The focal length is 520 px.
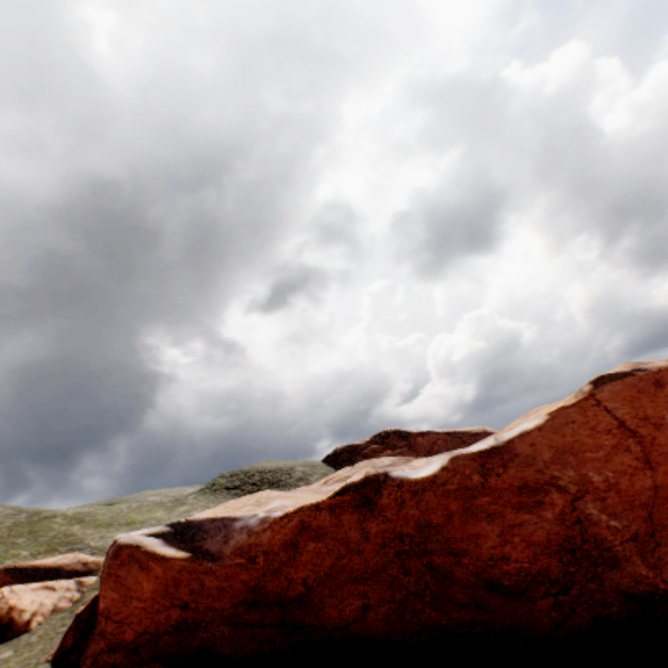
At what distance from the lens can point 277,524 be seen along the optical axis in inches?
731

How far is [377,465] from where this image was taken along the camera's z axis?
2953 centimetres

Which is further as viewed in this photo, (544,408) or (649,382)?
(544,408)

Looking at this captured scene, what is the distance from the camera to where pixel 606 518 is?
16.9 metres

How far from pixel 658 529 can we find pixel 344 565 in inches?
422

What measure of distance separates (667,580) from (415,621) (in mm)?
8609

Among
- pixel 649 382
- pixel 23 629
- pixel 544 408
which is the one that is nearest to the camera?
pixel 649 382

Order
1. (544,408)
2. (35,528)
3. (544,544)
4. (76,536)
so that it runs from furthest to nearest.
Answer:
(35,528), (76,536), (544,408), (544,544)

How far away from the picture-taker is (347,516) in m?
18.7

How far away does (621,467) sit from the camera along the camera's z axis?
57.3 feet

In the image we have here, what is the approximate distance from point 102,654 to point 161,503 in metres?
46.9

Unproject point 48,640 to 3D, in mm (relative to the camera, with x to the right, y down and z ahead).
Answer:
(-14462, 15615, 24975)

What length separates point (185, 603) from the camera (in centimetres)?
1960

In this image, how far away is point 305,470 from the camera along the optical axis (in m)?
64.1

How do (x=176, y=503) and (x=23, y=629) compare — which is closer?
(x=23, y=629)

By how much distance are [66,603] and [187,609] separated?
15.3 m

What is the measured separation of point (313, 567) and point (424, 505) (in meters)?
4.86

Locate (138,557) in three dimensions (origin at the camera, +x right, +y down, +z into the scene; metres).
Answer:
(-7.64, 8.79, 19.59)

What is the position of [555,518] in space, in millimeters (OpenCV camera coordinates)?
(7144, 6046, 16834)

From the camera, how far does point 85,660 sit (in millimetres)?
20570

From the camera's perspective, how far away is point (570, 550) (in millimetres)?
17011

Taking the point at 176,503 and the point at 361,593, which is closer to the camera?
the point at 361,593

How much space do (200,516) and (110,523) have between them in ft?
125
